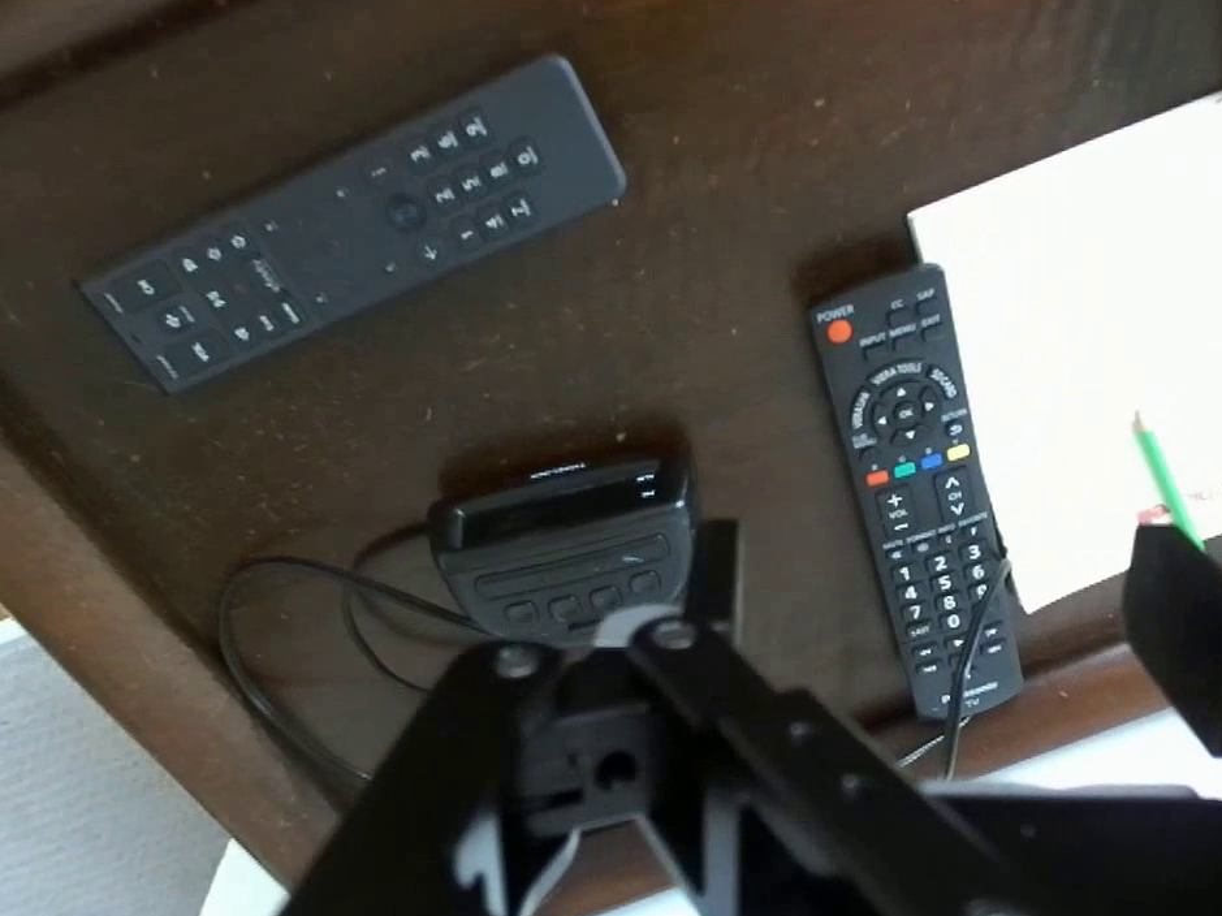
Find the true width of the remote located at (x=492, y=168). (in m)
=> 0.046 meters
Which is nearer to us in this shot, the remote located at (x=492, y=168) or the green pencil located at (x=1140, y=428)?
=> The remote
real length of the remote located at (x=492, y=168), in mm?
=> 173 millimeters
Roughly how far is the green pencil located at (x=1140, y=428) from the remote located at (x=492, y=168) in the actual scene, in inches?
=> 10.5 inches
